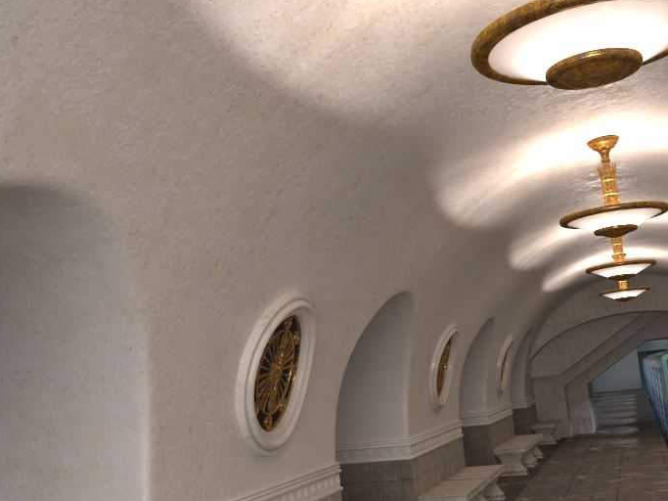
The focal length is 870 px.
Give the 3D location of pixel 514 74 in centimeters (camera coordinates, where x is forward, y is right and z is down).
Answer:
(391, 81, -79)

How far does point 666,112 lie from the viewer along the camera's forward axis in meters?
7.50

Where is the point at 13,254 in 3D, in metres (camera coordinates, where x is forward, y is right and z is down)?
(4.42, -1.63, 0.02)

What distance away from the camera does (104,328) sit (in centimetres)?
474

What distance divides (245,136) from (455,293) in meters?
7.06

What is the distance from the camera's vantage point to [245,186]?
16.5 ft

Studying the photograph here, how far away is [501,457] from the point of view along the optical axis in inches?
631

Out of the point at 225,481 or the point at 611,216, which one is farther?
the point at 611,216

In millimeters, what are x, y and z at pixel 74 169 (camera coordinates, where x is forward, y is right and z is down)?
(3706, -1101, -342)

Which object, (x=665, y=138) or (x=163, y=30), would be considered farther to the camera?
(x=665, y=138)

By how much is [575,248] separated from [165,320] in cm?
1136

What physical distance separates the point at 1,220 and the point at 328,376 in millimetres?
4135

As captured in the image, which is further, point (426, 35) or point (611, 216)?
point (611, 216)

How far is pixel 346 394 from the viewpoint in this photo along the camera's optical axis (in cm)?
1076

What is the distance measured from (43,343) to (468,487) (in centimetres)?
727

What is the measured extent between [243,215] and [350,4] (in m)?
1.48

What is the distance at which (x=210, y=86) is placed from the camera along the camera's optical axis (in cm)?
413

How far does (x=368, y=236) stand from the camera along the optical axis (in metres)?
7.26

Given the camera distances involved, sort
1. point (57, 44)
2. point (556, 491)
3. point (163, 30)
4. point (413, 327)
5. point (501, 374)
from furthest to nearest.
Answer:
point (501, 374) > point (556, 491) > point (413, 327) > point (163, 30) > point (57, 44)

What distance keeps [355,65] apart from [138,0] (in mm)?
1761

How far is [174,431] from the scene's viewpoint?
5173 mm

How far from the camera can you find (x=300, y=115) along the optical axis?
16.3 ft

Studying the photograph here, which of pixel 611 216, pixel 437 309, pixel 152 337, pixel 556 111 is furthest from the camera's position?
pixel 437 309
